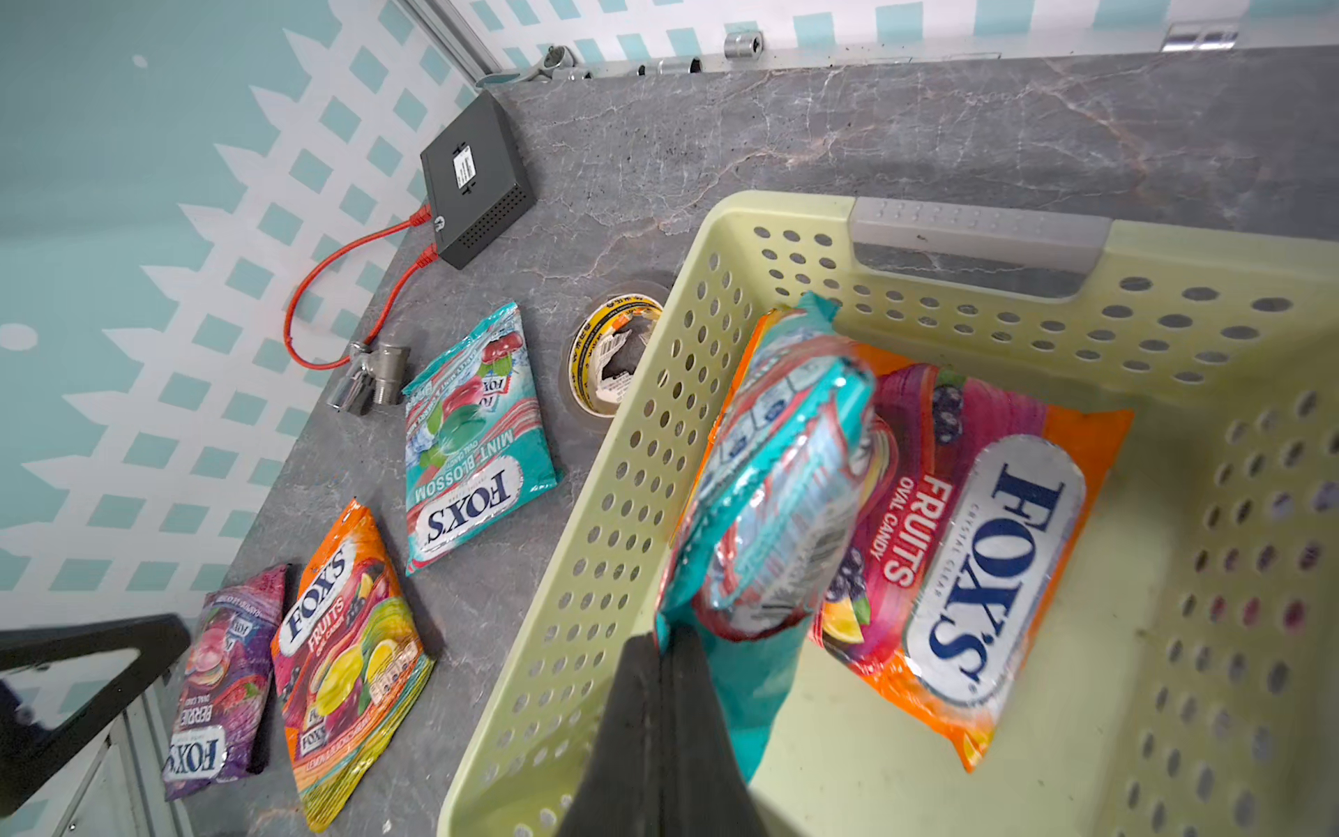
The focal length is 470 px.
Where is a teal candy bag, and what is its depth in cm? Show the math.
Position in the image: (774, 503)
Opposite edges: (690, 501), (839, 561)
Apparent size = √((839 - 690)² + (561 - 501)²) = 161 px
Real size ≈ 3.1 cm
Distance from the camera = focal length · real size / apparent size = 470 · 3.1 / 161 = 9.0 cm
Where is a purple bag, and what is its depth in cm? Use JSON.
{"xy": [230, 667], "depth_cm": 39.0}
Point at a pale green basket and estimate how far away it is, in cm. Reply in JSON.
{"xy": [1174, 710], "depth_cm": 14.4}
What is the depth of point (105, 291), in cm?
40.3
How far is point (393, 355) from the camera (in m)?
0.42
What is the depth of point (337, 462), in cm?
45.3
